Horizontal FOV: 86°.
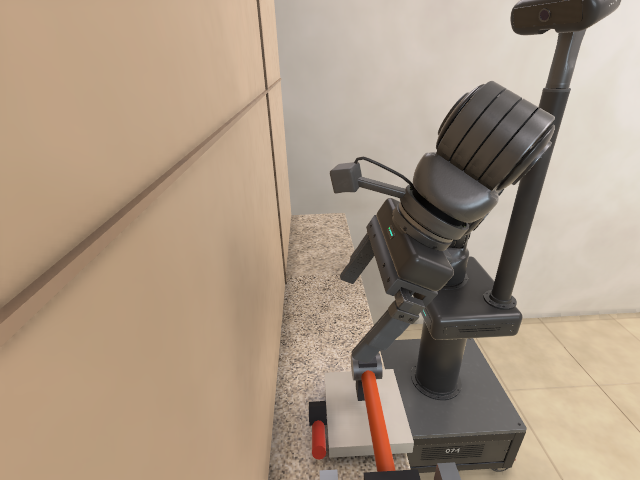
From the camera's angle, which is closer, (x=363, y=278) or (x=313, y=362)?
(x=313, y=362)

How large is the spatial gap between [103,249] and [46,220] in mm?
31

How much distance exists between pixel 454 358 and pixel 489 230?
0.867 m

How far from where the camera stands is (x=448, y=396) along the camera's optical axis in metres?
1.323

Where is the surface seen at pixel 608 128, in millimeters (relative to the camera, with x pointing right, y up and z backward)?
(1348, 521, -1594)

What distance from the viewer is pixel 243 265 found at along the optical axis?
416 millimetres

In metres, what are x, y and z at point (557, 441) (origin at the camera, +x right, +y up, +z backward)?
(1.015, -0.862, -1.459)

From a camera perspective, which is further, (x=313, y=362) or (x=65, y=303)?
(x=313, y=362)

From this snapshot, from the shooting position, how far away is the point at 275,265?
2.469ft

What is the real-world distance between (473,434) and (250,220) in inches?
47.46

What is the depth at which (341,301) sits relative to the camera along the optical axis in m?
0.889

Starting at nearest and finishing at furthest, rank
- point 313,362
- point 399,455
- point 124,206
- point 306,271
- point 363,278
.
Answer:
point 124,206
point 399,455
point 313,362
point 306,271
point 363,278

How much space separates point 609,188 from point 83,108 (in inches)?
88.69

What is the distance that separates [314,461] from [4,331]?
56.1 cm

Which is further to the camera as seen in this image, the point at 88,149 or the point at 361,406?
the point at 361,406

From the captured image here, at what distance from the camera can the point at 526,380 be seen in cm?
173.3

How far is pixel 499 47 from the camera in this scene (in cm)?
141.8

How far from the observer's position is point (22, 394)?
0.100m

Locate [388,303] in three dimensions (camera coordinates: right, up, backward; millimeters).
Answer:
(408, -378, -2034)

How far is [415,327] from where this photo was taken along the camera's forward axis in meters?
2.094

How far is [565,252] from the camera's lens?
191.2 centimetres

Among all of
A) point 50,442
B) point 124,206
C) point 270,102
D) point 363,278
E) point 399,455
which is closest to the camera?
point 50,442
